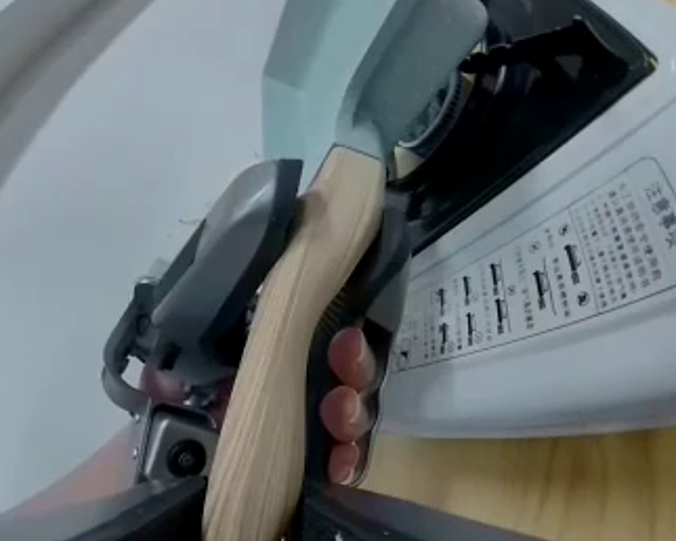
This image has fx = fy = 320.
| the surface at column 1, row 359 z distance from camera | 25.3 centimeters |
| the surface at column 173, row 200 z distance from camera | 47.4 centimeters |
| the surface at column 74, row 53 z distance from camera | 51.9 centimeters |
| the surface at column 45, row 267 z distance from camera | 33.3 centimeters |
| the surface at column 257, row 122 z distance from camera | 63.3 centimeters |
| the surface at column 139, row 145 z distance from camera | 48.9 centimeters |
